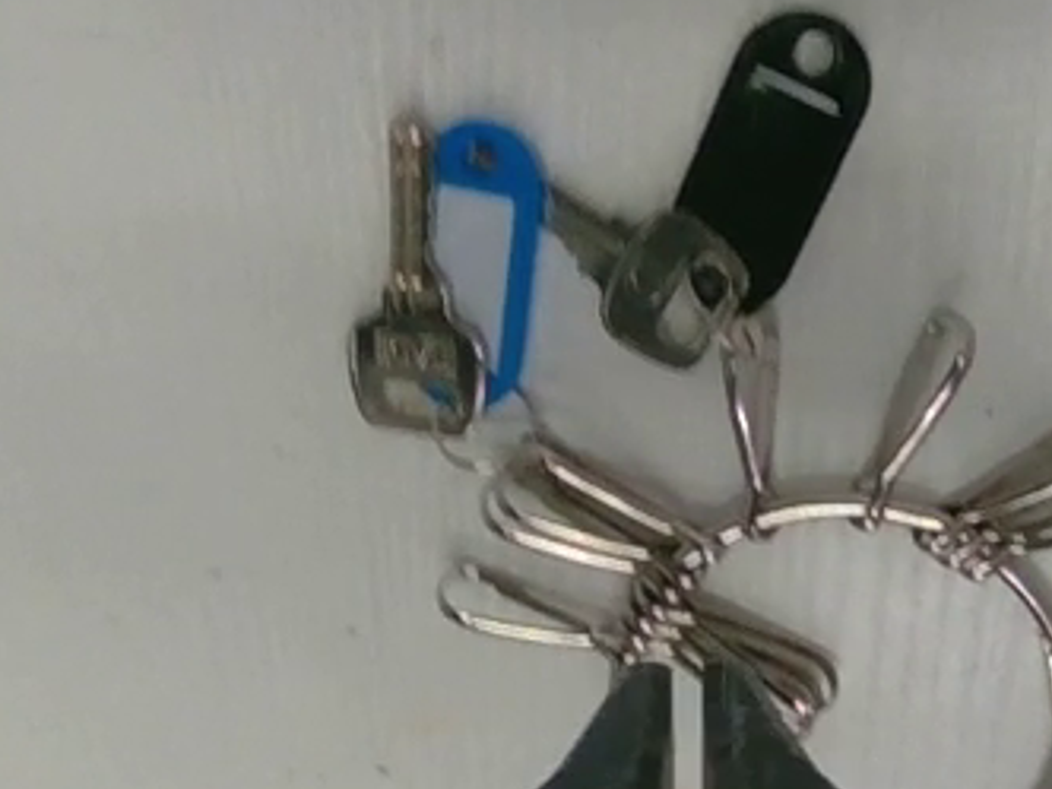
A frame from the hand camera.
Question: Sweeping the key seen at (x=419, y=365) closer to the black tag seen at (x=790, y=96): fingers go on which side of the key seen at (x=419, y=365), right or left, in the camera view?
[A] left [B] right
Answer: [A]

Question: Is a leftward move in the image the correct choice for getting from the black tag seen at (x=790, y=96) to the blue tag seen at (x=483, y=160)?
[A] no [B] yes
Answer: [B]

